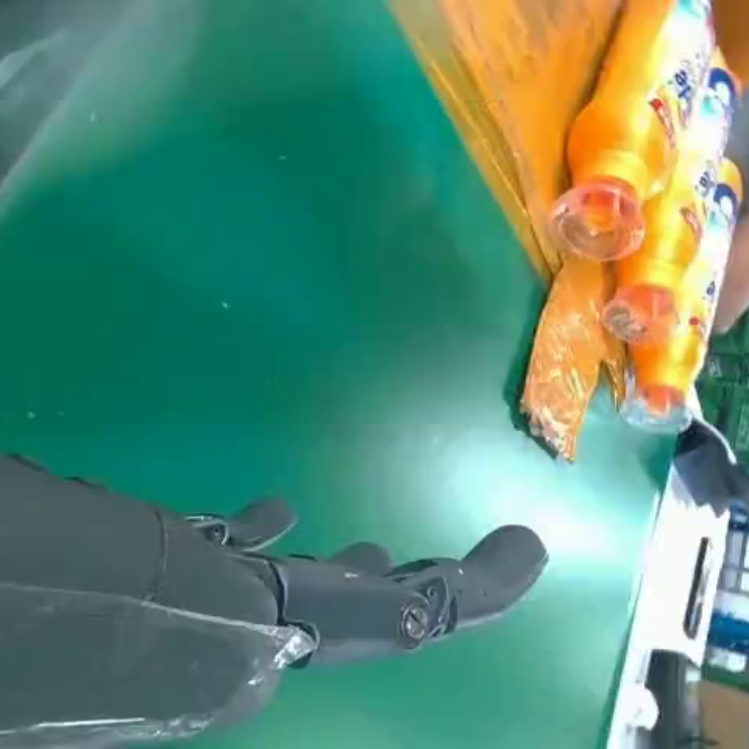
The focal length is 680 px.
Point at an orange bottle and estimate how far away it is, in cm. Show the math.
Pixel: (640, 315)
Endpoints: (635, 340), (702, 87)
Span in the image = sqrt((702 - 635)^2 + (340 - 87)^2) = 262 px
Physical span: about 22.4 cm
Distance = focal length * physical span / span in the image = 680 * 22.4 / 262 = 58.1 cm
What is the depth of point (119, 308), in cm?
22.6
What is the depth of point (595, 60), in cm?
52.6
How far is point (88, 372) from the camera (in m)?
0.219
